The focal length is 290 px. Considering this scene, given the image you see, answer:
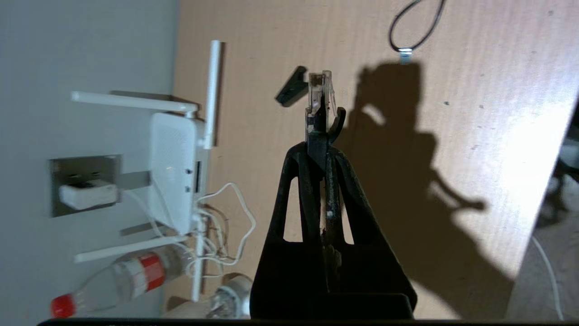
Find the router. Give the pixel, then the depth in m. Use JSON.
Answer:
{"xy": [174, 177], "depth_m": 0.527}

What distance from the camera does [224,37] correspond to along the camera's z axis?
1.546 ft

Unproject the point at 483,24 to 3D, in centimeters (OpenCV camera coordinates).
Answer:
(18.8, -13.8, 28.4)

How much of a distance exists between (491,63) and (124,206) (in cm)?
58.8

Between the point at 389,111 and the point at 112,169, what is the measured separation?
0.458 metres

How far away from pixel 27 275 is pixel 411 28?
0.628 meters

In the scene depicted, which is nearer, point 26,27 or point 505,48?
point 505,48

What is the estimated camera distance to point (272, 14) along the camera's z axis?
41.7 cm

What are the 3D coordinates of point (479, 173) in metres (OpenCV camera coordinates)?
(0.193, 0.007, 0.297)

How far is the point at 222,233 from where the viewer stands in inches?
20.76

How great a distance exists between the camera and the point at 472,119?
0.296 metres

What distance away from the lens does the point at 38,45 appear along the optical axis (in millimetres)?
395

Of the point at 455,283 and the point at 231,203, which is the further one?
the point at 231,203

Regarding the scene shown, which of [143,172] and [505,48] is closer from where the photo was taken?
[505,48]

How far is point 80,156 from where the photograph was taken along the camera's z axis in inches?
18.31

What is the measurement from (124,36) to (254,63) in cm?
22.7

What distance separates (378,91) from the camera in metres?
0.346

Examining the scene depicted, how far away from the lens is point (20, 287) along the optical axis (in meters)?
0.436
